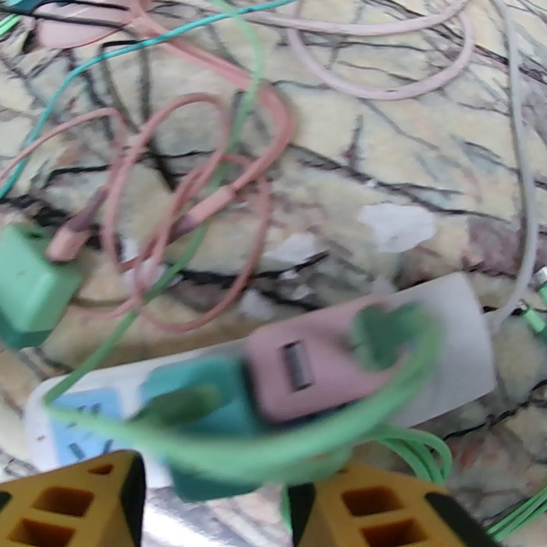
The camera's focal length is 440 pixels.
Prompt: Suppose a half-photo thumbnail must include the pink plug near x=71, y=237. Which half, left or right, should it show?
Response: left

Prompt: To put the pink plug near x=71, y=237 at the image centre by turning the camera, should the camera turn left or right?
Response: left

